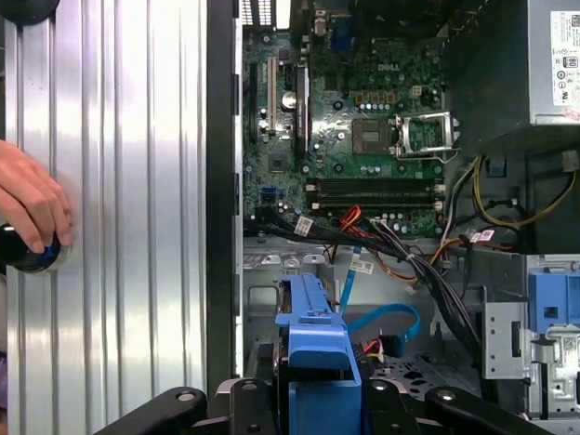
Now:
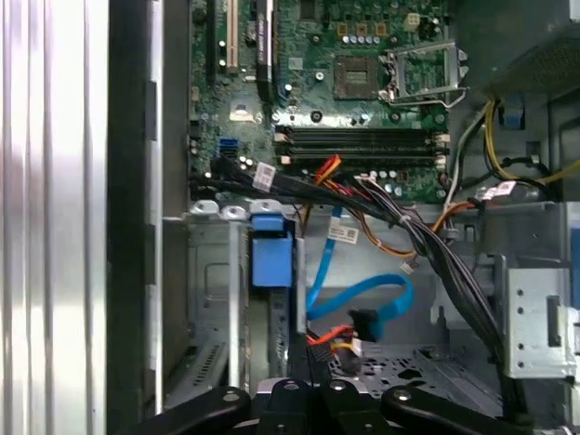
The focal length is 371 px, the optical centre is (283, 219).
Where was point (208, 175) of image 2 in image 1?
[253, 217]
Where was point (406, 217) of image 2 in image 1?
[411, 256]
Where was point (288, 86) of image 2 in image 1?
[316, 145]
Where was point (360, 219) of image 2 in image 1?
[374, 254]
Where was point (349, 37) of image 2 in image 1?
[365, 104]
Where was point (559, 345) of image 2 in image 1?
[520, 356]
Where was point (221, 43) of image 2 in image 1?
[263, 110]
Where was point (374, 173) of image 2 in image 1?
[385, 215]
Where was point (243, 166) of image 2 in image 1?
[281, 210]
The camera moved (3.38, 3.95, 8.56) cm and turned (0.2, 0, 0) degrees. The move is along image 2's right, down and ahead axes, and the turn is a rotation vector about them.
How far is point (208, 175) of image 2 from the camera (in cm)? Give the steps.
Same point in image 1: (253, 217)
Lens distortion: small
With the camera's turn undone = (253, 217) rotated by (-0.2, 0, 0) degrees = (253, 218)
Parallax in x = 253 - 208 = 45 px
Pixels from centre = 253 - 283 = -30 px
Depth = (focal length · move right - pixels from centre · move ahead) / parallax = (371 · 3.38 - (-30) · 8.56) / 45 = (1253.98 - (-256.8)) / 45 = 1510.78 / 45 = 33.6 cm
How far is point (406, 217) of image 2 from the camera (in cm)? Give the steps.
Same point in image 1: (411, 256)
Lens distortion: small
With the camera's turn undone = (411, 256) rotated by (-0.2, 0, 0) degrees = (411, 257)
Parallax in y = 257 - 217 = 40 px
Pixels from centre = 257 - 219 = 38 px
Depth = (focal length · move down - pixels from centre · move ahead) / parallax = (371 · 3.95 - 38 · 8.56) / 40 = (1465.45 - 325.28) / 40 = 1140.17 / 40 = 28.5 cm
